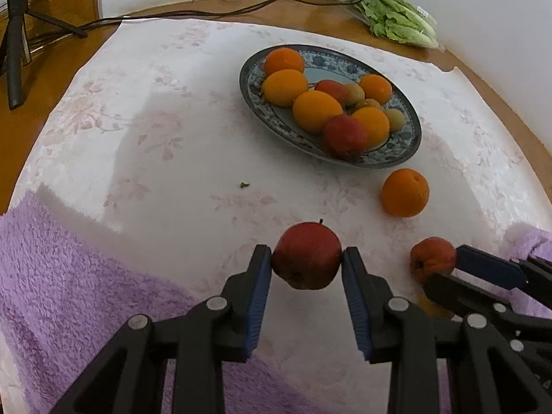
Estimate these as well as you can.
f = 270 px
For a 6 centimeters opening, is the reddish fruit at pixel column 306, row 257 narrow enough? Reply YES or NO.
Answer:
YES
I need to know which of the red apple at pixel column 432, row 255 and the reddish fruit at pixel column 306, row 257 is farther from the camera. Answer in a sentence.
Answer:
Between the reddish fruit at pixel column 306, row 257 and the red apple at pixel column 432, row 255, the one that lies farther from the camera is the red apple.
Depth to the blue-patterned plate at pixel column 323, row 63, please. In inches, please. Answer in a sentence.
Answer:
Relative to the camera, the blue-patterned plate at pixel column 323, row 63 sits at a depth of 11.0 inches.
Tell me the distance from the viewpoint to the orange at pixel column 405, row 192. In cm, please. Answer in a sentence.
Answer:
From where the picture was taken, the orange at pixel column 405, row 192 is about 17.2 centimeters away.
